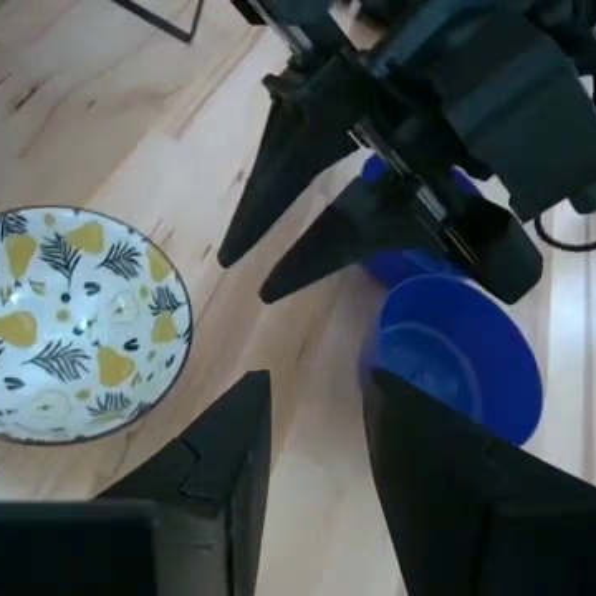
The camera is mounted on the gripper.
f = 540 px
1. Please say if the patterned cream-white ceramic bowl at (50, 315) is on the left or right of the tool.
left
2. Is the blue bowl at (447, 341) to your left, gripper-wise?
no
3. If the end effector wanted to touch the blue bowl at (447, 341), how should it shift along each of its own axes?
right by 11.5 cm, down by 10.4 cm, forward by 26.0 cm
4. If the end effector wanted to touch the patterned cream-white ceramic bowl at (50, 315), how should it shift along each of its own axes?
left by 13.2 cm, down by 5.0 cm, forward by 17.4 cm
